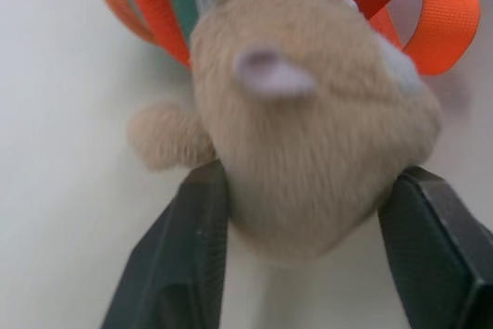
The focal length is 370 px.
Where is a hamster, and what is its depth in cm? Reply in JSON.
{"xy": [306, 114], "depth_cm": 7.7}
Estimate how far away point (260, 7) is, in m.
0.087
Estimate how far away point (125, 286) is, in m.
0.062
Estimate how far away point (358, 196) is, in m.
0.080
